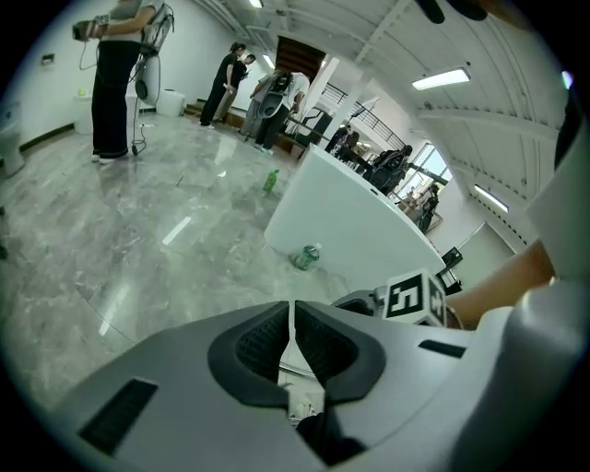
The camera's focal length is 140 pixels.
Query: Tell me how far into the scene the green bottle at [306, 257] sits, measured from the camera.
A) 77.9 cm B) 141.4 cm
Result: A)
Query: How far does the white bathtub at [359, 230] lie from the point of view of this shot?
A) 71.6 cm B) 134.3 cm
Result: A)
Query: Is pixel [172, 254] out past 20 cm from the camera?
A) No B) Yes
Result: B)
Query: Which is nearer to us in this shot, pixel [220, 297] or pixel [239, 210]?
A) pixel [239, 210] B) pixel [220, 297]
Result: B)
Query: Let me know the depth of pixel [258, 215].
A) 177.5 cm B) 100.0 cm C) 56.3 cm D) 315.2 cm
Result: B)
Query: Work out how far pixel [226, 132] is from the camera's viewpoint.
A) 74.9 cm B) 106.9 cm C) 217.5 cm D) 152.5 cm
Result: C)
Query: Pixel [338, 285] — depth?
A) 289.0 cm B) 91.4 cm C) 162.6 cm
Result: B)
